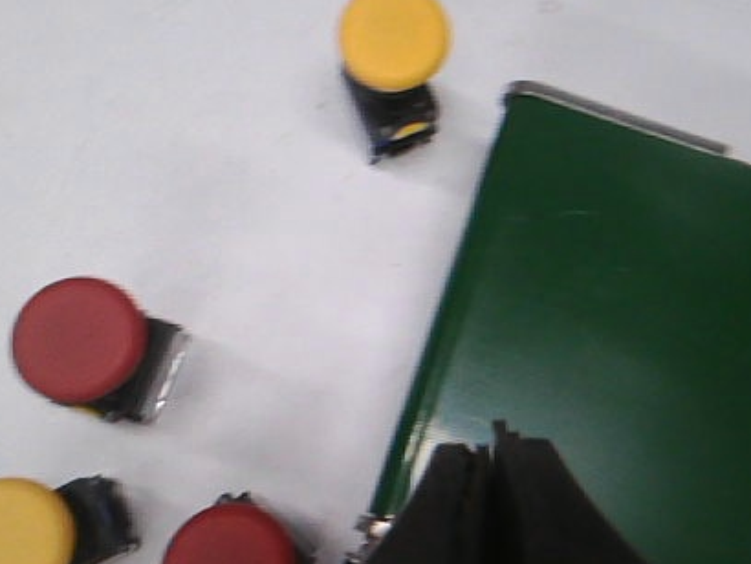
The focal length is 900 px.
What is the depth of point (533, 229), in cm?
30.1
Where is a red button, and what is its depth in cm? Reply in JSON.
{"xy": [79, 332], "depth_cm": 27.2}
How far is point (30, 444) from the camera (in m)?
0.335
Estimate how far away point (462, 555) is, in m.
0.089
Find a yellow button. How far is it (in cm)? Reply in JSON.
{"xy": [2, 548], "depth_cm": 25.9}
